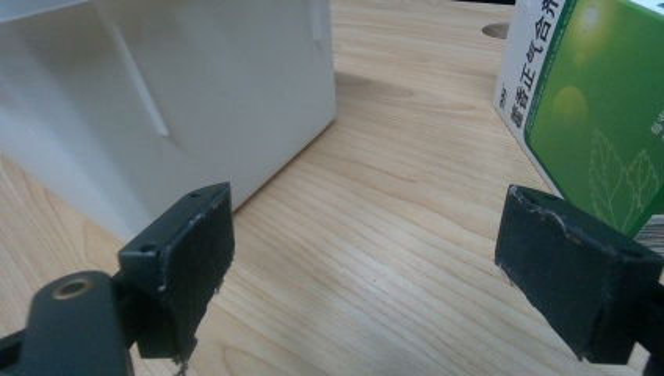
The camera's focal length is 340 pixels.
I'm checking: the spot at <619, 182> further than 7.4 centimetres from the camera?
Yes.

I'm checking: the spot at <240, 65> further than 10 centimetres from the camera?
Yes.

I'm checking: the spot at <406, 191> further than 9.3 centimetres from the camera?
Yes.

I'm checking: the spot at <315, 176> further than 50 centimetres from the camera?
No.

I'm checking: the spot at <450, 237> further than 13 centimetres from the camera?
Yes.

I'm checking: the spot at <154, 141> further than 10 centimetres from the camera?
Yes.

